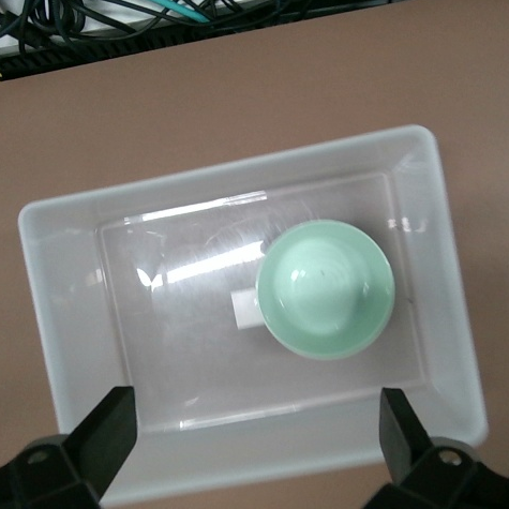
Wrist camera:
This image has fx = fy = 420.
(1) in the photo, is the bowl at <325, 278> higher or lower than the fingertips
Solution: In the photo, the bowl at <325, 278> appears higher than the fingertips.
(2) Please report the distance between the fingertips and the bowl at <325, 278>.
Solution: From the end effector fingertips to the bowl at <325, 278> it is 249mm.
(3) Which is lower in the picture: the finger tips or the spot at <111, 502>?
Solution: The spot at <111, 502> is lower in the picture.
